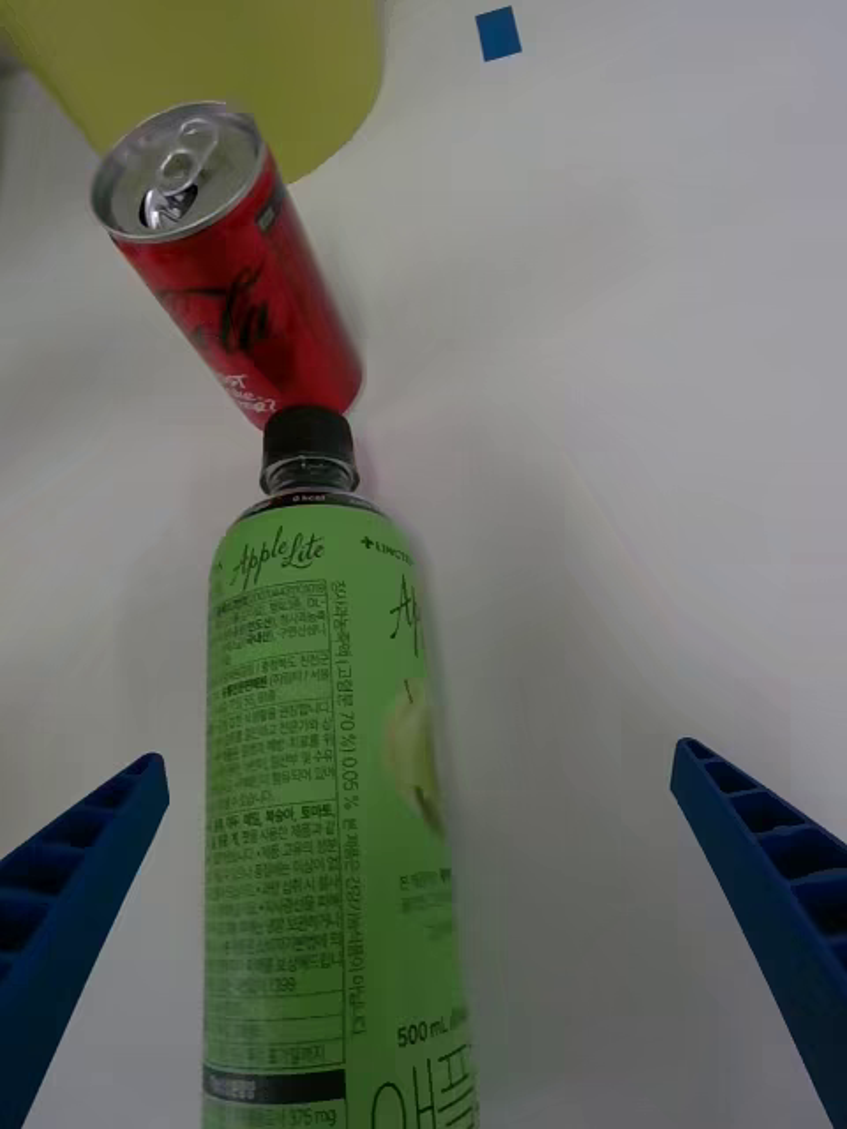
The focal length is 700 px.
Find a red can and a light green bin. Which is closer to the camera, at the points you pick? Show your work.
Red can: at (232, 265), depth ≈ 19.5 cm
Light green bin: at (232, 64), depth ≈ 27.8 cm
Comparison: 19.5 < 27.8
Closer to the camera: red can
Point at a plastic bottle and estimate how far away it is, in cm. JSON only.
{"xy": [327, 794], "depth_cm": 16.1}
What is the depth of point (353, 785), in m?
0.163
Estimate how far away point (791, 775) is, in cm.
19.9
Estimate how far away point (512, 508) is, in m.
0.247
